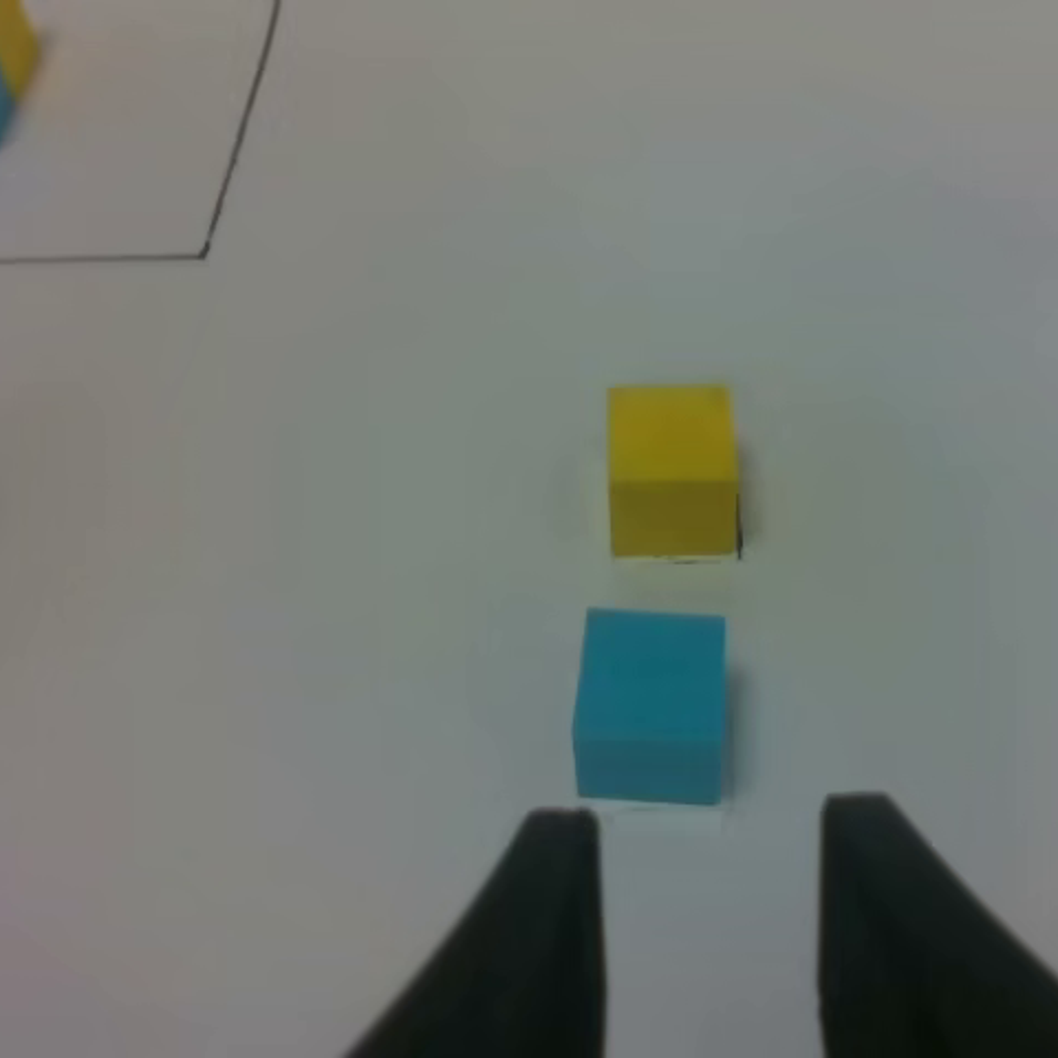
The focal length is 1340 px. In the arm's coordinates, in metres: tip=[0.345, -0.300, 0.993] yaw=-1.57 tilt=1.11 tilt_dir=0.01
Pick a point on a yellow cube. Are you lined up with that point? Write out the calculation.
Yellow cube: pixel (671, 468)
Going straight down, the gripper lands: below the picture
Error right in the picture ≈ 0.006 m
Error up in the picture ≈ 0.232 m
Picture right, in the arm's axes = (cos(yaw), sin(yaw)) = (cos(-1.57), sin(-1.57)) = (0.001, -1.000)
Picture up, in the arm's axes = (-sin(yaw), cos(yaw)) = (1.000, 0.001)
Move = error right × picture right + error up × picture up = 0.006 × (0.001, -1.000) + 0.232 × (1.000, 0.001) = (0.232, -0.006) m
Goal = tip + move = (0.345, -0.300) + (0.232, -0.006) = (0.577, -0.306) m
Length of the move = √(0.232² + (-0.006)²) = 0.232 m
Lined up (within 0.02 m)? 0.232 ≥ 0.02, so no
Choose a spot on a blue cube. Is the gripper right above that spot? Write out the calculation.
Blue cube: pixel (653, 708)
Going straight down, the gripper lands: below the picture
Error right in the picture ≈ -0.001 m
Error up in the picture ≈ 0.147 m
Picture right, in the arm's axes = (cos(yaw), sin(yaw)) = (cos(-1.57), sin(-1.57)) = (0.001, -1.000)
Picture up, in the arm's axes = (-sin(yaw), cos(yaw)) = (1.000, 0.001)
Move = error right × picture right + error up × picture up = -0.001 × (0.001, -1.000) + 0.147 × (1.000, 0.001) = (0.147, 0.001) m
Goal = tip + move = (0.345, -0.300) + (0.147, 0.001) = (0.492, -0.299) m
Length of the move = √(0.147² + 0.001²) = 0.147 m
Lined up (within 0.02 m)? 0.147 ≥ 0.02, so no
